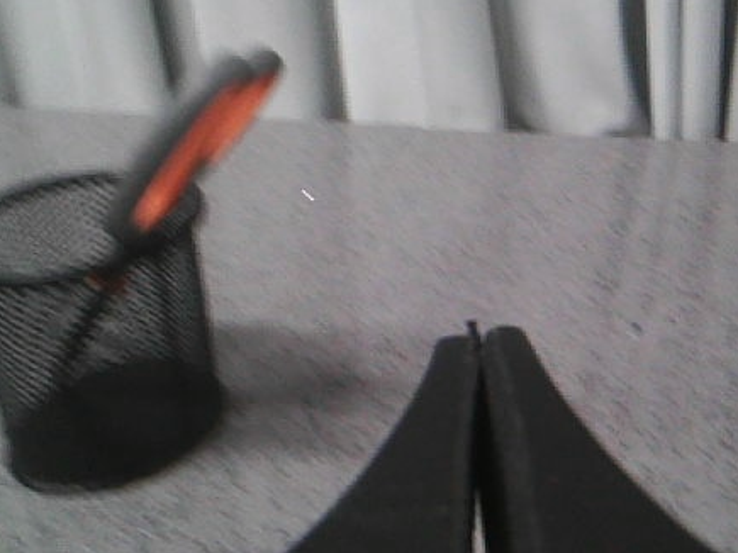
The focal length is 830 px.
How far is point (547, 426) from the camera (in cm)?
8.5
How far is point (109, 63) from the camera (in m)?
0.69
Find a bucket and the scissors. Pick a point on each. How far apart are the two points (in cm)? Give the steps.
Bucket: pixel (92, 333), depth ≈ 28.3 cm
Scissors: pixel (192, 145), depth ≈ 24.3 cm
Gap in the image plane ≈ 7.9 cm
Depth gap = 28.3 - 24.3 = 4.0 cm
Total distance = sqrt(gap in the image plane^2 + depth gap^2) = sqrt(7.9^2 + 4.0^2) = 8.9 cm
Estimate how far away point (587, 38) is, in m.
0.65
